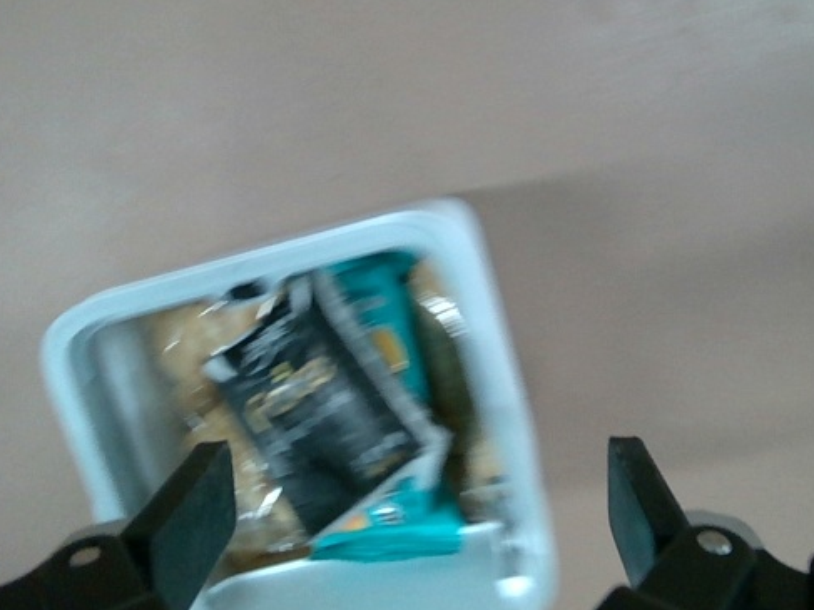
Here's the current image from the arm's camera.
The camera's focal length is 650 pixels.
- Please work out how wide the black packet at (316, 421) is.
- 5 centimetres
- Work out how far the black packet at (316, 421) is from the camera's viewpoint.
- 21 centimetres
